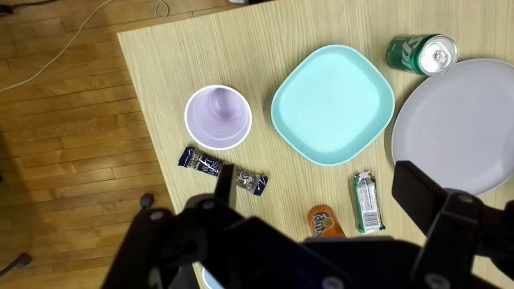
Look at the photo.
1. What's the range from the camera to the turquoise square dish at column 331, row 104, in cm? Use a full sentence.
In this image, the depth of the turquoise square dish at column 331, row 104 is roughly 52.1 centimeters.
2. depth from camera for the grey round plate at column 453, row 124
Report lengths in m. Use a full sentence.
In this image, the depth of the grey round plate at column 453, row 124 is roughly 0.529 meters.
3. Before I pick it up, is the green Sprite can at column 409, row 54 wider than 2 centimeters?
yes
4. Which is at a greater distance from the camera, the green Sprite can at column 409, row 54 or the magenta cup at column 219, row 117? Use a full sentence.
Comparing the magenta cup at column 219, row 117 and the green Sprite can at column 409, row 54, the more distant object is the magenta cup.
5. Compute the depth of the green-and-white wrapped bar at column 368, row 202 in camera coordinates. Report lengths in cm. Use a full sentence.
The distance from the camera to the green-and-white wrapped bar at column 368, row 202 is 55.1 centimeters.
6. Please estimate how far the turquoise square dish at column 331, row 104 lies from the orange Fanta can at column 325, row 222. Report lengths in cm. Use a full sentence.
The turquoise square dish at column 331, row 104 and the orange Fanta can at column 325, row 222 are 21.1 centimeters apart.
